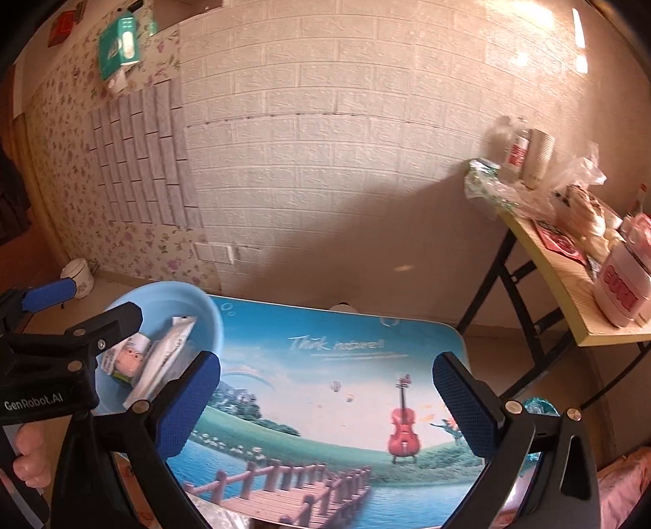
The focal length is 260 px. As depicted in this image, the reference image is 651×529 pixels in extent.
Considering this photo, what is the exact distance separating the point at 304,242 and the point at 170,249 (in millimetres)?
660

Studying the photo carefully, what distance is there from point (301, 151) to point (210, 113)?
335mm

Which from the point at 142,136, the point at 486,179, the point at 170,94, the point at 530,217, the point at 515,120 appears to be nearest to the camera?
the point at 530,217

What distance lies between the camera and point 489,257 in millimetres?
782

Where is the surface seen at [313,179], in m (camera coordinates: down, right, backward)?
(-0.260, -0.037, -0.746)

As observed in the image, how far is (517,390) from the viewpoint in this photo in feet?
1.380

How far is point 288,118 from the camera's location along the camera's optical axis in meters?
0.637

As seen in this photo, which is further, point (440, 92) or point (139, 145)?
point (139, 145)

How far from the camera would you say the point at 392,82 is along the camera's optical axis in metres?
0.529

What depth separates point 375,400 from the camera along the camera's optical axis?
293 mm

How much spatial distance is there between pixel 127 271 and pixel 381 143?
1527 millimetres

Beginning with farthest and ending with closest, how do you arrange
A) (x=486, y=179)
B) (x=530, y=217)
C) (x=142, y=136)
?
(x=142, y=136) → (x=486, y=179) → (x=530, y=217)

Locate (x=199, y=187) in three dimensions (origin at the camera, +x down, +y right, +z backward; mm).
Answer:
(-285, -460, -815)

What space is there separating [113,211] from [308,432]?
135.2 cm

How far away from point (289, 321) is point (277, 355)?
70mm

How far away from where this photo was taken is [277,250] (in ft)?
3.046

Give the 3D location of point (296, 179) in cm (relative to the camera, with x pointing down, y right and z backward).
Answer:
(-26.4, -9.0, -75.5)

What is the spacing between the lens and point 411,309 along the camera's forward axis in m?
0.997

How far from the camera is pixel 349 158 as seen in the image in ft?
2.258

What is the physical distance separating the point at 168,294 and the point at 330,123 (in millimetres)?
588

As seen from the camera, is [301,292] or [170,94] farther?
[301,292]

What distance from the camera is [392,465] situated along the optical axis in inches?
8.58

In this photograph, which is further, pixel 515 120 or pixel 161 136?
pixel 161 136
